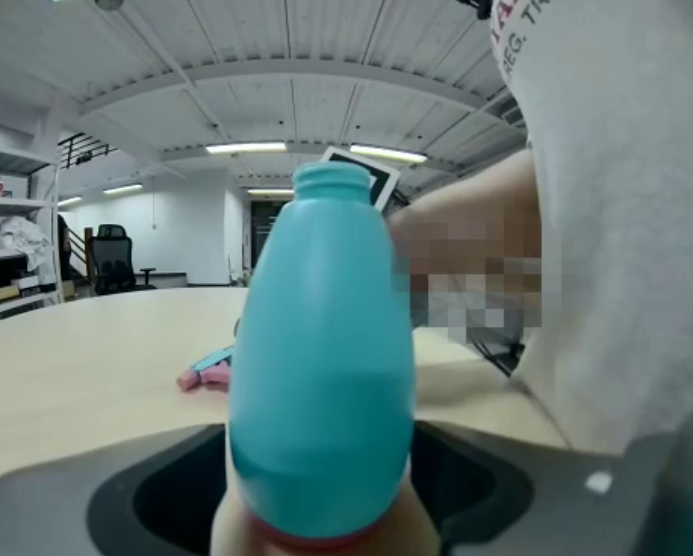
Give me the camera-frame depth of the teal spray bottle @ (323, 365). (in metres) 0.089
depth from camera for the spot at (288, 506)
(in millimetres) 78
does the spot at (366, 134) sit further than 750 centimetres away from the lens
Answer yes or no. No
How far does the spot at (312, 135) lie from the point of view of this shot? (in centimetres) 365.2
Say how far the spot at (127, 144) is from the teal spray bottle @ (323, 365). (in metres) 4.795
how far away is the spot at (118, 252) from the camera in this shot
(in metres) 1.787
